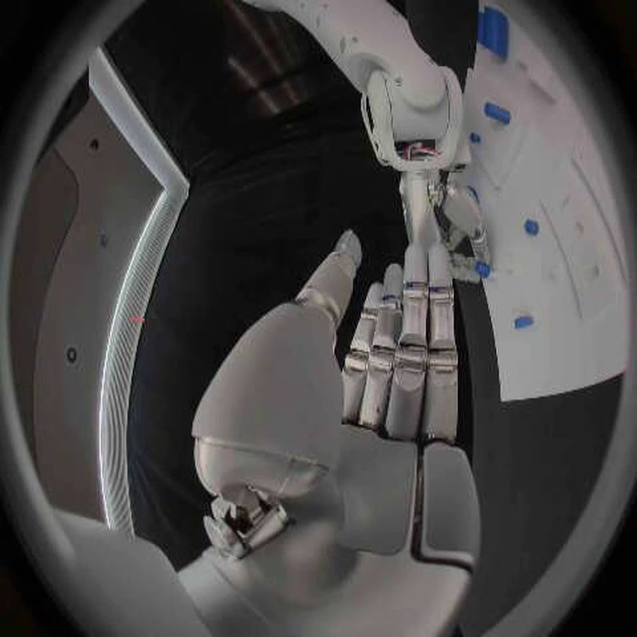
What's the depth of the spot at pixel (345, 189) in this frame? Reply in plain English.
I'd estimate 884 mm.

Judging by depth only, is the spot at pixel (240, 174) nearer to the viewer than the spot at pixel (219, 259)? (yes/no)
no

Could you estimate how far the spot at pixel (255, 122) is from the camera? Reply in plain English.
About 1092 mm.

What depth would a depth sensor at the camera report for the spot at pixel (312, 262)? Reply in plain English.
Roughly 780 mm.

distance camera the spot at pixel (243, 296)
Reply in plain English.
About 803 mm.

